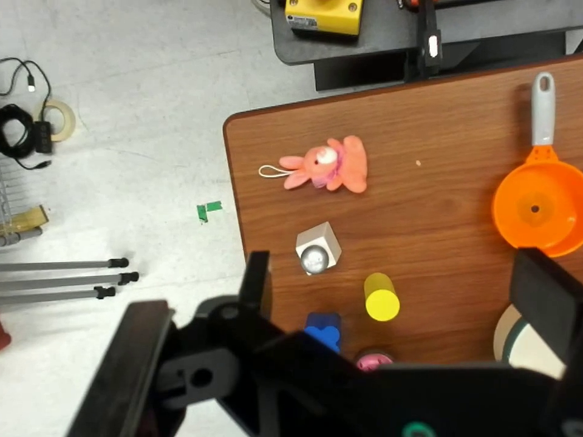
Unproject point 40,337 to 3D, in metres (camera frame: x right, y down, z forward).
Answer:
(-0.782, 0.372, 1.432)

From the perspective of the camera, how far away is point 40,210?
1357mm

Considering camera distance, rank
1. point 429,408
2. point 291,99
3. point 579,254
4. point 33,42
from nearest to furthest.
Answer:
point 429,408 < point 579,254 < point 291,99 < point 33,42

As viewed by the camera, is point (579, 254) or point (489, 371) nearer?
point (489, 371)

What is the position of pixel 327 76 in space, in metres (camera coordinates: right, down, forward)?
(0.088, -0.348, 1.088)

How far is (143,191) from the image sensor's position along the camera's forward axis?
1302 mm

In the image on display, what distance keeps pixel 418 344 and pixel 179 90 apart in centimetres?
101.5

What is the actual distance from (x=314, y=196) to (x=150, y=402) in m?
0.382

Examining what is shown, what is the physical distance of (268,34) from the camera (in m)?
1.178

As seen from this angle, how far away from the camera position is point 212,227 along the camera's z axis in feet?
4.204

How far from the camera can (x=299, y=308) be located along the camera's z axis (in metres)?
0.480

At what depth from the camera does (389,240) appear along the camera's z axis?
1.492 feet

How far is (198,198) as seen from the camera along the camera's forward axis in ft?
4.186

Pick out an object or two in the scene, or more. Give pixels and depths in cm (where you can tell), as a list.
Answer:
- blue block [323,331]
- pink bunny [333,167]: 42.2 cm
- white bottle [320,244]: 40.2 cm
- yellow cylinder [381,297]: 39.9 cm
- orange plastic pan [557,213]: 41.8 cm

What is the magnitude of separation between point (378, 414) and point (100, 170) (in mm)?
1377

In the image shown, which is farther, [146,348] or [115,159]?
[115,159]

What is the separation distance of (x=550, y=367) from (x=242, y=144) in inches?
14.13

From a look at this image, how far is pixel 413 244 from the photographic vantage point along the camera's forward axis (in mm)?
451
